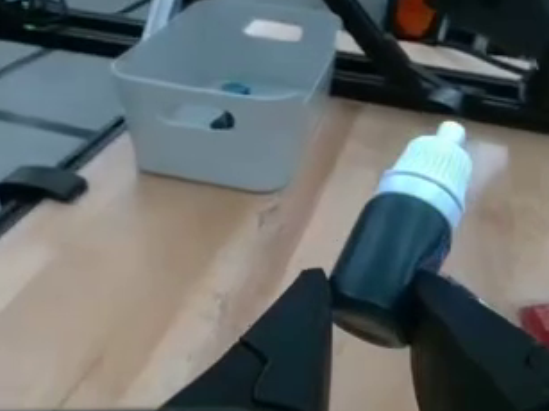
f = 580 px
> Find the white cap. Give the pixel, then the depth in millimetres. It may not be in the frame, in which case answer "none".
(x=430, y=176), 112 mm
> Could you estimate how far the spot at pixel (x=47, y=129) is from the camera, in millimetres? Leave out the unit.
2258
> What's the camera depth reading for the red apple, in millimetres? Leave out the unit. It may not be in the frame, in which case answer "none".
none
